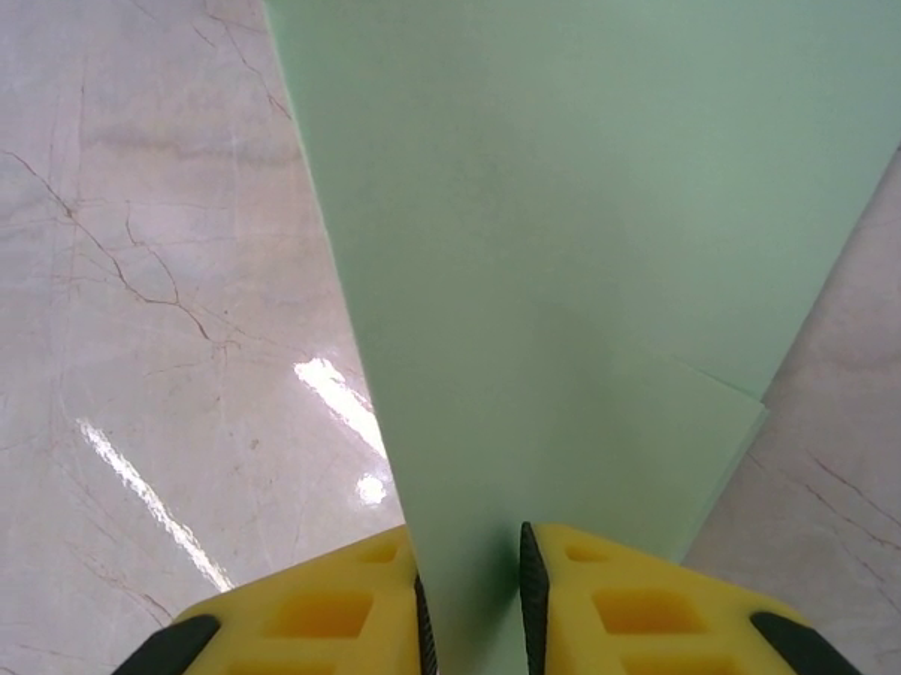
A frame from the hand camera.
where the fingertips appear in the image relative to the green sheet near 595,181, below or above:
below
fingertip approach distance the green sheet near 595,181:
3.6cm
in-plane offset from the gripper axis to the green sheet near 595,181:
2.0cm to the right; 5.1cm up
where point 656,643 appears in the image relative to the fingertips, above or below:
below
